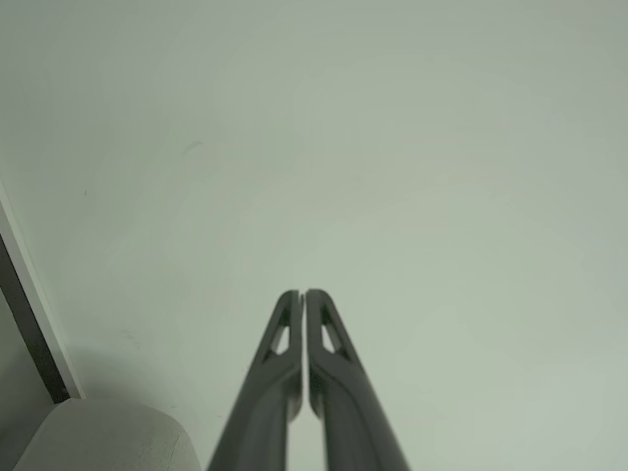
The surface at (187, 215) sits 621 millimetres from the camera.
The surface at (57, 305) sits 693 millimetres from the camera.
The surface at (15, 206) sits 606 millimetres from the camera.
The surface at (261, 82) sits 539 millimetres from the camera.
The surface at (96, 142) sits 566 millimetres from the camera.
